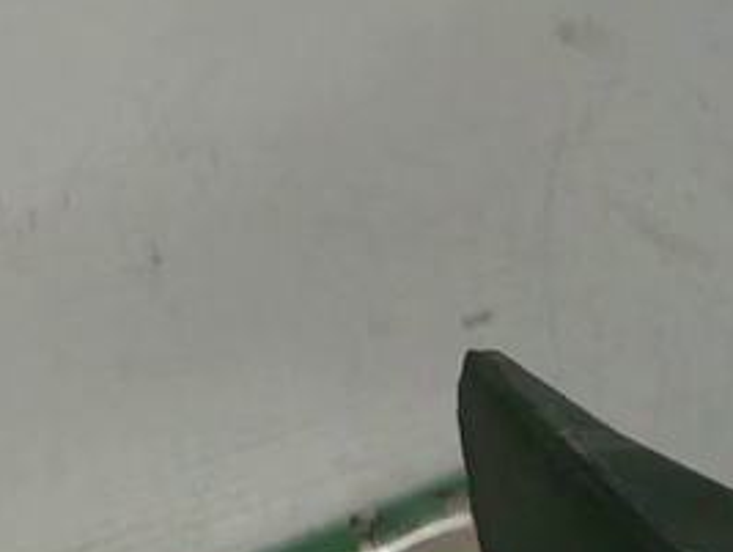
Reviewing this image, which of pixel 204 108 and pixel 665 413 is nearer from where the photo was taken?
pixel 665 413

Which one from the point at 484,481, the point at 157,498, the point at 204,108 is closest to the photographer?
the point at 484,481

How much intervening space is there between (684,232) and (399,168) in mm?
109

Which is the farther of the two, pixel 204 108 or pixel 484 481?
pixel 204 108

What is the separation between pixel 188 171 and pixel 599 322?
0.17m

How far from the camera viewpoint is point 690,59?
442 millimetres

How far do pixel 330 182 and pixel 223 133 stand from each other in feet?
0.16

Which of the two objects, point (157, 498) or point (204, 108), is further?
point (204, 108)

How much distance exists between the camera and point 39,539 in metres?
0.37

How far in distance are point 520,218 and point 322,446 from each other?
0.12 metres

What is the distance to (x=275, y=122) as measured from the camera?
0.43 metres

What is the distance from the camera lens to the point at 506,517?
4.85 inches

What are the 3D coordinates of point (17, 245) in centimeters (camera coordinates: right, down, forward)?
(-13.5, -1.2, 40.8)

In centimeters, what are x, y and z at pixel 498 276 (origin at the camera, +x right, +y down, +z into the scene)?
(4.8, 0.0, 41.1)

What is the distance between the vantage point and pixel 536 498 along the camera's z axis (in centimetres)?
10.9

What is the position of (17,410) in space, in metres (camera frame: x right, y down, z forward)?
(-0.128, 0.049, 0.387)

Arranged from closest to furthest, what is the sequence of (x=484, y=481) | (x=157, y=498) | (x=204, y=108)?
(x=484, y=481) → (x=157, y=498) → (x=204, y=108)

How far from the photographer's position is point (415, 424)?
1.286 feet

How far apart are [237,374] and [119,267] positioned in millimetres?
62

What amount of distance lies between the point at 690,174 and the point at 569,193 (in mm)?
47

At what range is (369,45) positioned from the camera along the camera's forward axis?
440 mm

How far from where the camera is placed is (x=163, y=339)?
1.305ft

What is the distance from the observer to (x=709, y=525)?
8.8 cm
